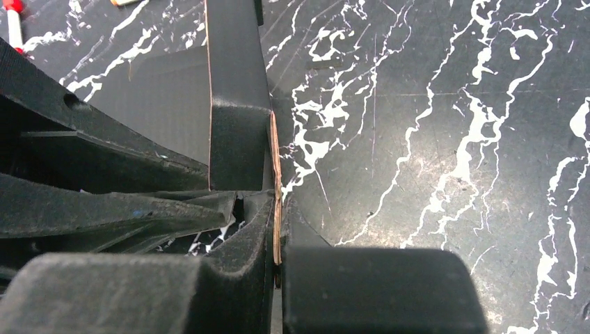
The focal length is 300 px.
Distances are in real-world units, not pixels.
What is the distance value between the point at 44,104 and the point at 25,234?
1.94 inches

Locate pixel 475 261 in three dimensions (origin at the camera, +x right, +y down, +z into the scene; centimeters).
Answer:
(10.6, 5.4, 17.6)

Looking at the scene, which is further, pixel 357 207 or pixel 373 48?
pixel 373 48

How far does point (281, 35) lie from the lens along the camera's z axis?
0.891 feet

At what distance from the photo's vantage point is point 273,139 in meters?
0.12

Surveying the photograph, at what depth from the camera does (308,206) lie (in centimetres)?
20.8

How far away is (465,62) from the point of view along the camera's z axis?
0.23 m

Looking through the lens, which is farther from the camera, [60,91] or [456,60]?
[456,60]

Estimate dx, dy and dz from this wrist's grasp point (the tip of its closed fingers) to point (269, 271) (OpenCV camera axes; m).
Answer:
(-0.002, 0.019, -0.039)

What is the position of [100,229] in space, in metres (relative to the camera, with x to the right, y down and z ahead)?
(-0.078, 0.024, 0.120)

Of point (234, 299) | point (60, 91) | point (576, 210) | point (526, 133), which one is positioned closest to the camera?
point (234, 299)

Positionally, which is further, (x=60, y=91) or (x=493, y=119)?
(x=493, y=119)

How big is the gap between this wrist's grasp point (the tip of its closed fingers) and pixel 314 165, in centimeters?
7.5

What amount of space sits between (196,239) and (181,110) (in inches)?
4.49

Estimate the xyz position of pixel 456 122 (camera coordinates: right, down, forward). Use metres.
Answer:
(0.112, -0.034, 0.209)

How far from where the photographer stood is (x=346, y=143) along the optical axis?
21.9cm

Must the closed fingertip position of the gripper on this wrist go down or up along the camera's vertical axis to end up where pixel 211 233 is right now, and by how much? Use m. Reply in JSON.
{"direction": "down", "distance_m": 0.028}

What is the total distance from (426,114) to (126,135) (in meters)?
0.19

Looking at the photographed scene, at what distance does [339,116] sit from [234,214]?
0.349 ft

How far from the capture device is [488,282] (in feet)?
0.56

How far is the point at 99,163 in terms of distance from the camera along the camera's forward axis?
0.461ft

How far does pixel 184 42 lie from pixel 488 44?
0.874 feet

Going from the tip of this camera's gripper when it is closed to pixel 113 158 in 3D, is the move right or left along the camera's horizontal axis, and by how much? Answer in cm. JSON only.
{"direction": "left", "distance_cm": 7.6}

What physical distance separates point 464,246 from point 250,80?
0.16m

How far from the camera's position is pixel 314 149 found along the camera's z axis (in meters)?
0.22

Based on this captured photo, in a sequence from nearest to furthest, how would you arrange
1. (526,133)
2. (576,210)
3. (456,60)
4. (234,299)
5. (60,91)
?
1. (234,299)
2. (60,91)
3. (576,210)
4. (526,133)
5. (456,60)

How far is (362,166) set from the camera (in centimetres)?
21.1
